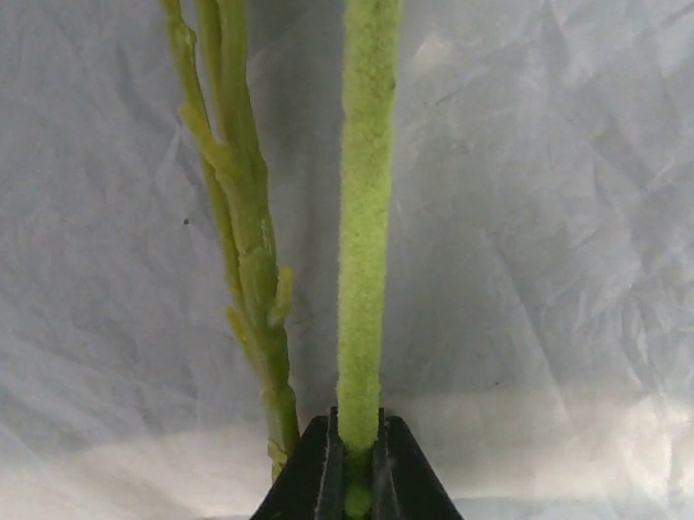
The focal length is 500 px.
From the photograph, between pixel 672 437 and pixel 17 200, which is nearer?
pixel 672 437

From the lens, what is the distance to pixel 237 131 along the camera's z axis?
74 millimetres

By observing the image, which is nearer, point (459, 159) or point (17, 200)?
point (459, 159)

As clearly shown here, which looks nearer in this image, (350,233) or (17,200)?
(350,233)

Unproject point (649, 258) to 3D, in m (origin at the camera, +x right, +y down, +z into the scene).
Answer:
(0.042, 0.000, 0.068)

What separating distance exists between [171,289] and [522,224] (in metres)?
0.062

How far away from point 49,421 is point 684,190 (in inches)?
5.06

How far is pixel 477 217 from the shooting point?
7.3 cm

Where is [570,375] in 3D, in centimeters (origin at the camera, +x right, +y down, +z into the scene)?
(3.5, 1.8, 7.6)

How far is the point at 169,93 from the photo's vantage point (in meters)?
0.080

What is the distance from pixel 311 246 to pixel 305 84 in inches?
0.97

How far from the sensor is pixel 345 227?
0.227ft

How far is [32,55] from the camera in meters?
0.085

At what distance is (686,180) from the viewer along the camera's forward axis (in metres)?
0.064

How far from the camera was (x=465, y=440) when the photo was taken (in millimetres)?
84

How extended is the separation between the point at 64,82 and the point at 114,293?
0.125 ft

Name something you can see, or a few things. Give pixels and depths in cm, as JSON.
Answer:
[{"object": "thinner stem", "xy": [249, 291], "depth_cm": 8.2}]

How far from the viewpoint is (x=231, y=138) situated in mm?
74
